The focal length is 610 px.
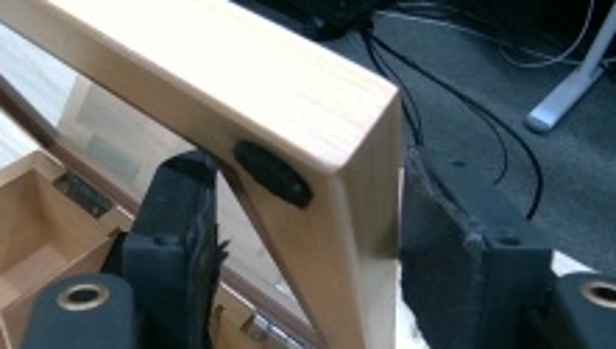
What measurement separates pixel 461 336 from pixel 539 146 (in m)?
1.743

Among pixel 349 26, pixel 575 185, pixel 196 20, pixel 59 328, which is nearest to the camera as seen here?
pixel 59 328

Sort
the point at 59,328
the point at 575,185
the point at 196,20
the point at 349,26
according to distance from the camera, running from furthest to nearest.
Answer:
the point at 349,26
the point at 575,185
the point at 196,20
the point at 59,328

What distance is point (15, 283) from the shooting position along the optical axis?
13.52 inches

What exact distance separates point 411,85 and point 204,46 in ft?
5.887

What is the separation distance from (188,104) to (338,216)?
2.4 centimetres

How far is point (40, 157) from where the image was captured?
0.323 meters

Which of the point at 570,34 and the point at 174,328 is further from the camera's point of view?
the point at 570,34

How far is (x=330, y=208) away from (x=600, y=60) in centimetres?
206.8

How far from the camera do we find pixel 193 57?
0.254ft

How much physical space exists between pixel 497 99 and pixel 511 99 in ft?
0.150

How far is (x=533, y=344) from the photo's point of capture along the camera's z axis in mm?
74

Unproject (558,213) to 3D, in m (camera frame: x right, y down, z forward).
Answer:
(0.603, 0.093, 1.522)

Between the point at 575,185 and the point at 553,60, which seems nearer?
the point at 575,185

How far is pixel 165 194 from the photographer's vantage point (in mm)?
82

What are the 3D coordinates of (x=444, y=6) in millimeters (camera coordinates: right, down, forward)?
(486, -602, 2204)

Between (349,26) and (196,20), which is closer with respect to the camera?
(196,20)

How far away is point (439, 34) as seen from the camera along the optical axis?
6.812 ft

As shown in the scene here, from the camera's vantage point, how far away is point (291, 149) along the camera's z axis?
0.071 metres

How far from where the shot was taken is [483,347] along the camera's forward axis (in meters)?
0.079

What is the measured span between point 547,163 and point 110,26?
1713mm

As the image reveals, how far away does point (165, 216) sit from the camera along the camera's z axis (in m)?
0.076

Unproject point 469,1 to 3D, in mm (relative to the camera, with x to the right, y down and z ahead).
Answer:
(554, -598, 2124)
